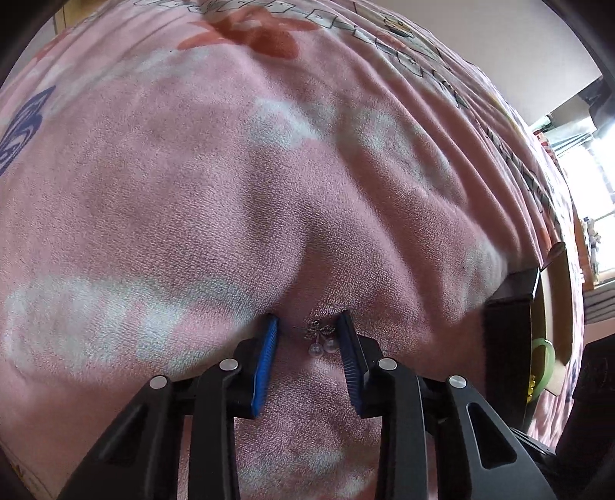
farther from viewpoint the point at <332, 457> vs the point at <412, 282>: the point at <412, 282>
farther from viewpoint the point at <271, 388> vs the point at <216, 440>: the point at <271, 388>
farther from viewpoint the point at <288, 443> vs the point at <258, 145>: the point at <258, 145>
